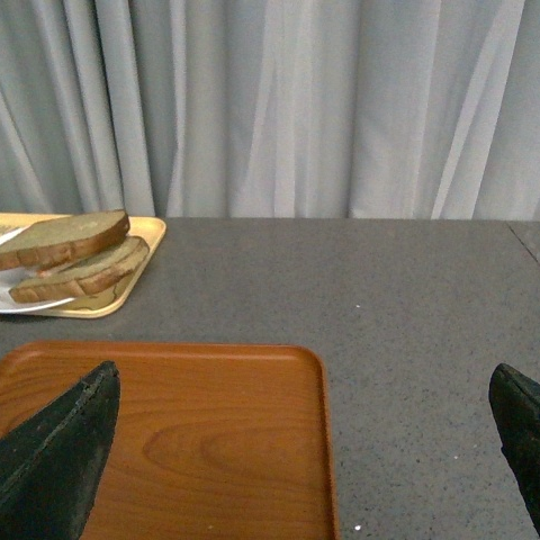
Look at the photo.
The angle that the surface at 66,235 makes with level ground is 7°.
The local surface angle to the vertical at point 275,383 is 89°.
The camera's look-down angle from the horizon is 33°.
